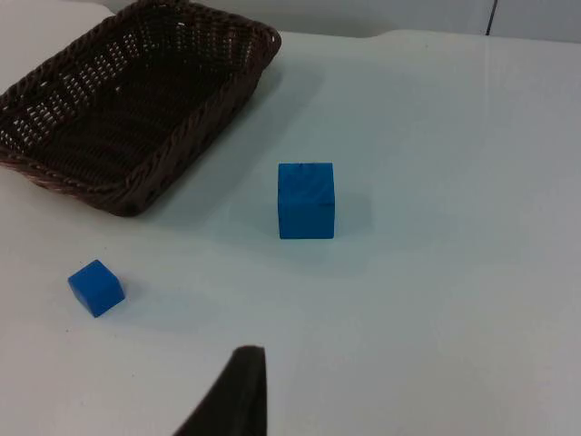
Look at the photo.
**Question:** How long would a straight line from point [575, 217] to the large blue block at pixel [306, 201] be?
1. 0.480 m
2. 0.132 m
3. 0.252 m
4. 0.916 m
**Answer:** 3.

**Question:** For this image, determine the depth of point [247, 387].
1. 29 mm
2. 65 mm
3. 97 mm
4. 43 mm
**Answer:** 3.

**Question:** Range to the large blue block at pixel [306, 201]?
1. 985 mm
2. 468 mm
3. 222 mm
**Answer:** 2.

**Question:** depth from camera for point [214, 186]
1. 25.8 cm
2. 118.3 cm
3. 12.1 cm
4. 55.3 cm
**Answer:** 4.

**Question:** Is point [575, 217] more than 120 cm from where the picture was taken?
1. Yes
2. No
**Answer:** 2.

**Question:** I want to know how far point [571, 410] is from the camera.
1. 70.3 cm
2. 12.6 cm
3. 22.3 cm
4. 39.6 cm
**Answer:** 4.

